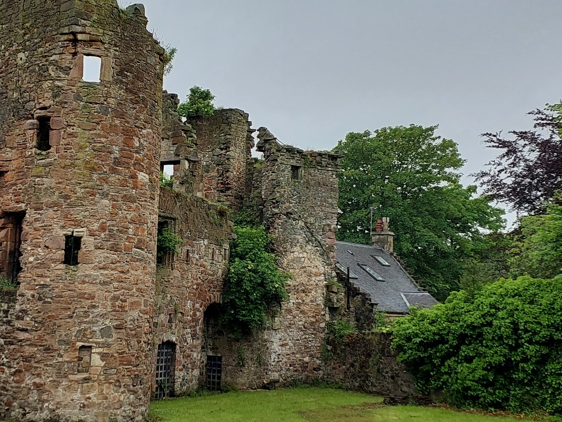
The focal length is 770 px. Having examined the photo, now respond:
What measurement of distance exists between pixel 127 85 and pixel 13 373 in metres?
6.06

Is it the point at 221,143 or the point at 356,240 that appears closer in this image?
the point at 221,143

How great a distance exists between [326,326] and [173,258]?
7.32 m

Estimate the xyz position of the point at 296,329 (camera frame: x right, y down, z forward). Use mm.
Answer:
(480, 3870, 25338)

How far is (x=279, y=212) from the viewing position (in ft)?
84.9

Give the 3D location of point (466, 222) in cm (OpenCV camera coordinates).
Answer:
(995, 57, 4278)

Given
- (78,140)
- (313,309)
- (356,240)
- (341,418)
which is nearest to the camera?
(78,140)

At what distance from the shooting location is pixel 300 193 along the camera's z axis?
26348 mm

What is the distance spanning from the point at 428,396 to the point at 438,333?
6.15 feet

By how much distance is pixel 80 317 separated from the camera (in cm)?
1422

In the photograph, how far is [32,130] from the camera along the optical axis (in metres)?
15.0

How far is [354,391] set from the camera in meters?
24.3

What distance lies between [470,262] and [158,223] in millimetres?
23703

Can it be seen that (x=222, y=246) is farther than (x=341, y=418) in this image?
Yes

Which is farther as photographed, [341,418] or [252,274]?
[252,274]

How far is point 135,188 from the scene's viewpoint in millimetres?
15189

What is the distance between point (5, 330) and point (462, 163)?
1276 inches

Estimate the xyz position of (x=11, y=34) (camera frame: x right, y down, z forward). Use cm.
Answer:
(-575, -376, 1581)

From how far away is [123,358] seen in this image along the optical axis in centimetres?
1452

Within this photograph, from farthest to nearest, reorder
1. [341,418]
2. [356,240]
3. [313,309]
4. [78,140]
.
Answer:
[356,240] → [313,309] → [341,418] → [78,140]

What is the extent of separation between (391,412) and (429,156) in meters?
25.2

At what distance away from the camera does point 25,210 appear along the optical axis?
14.9 meters

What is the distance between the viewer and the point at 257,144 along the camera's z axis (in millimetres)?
27042
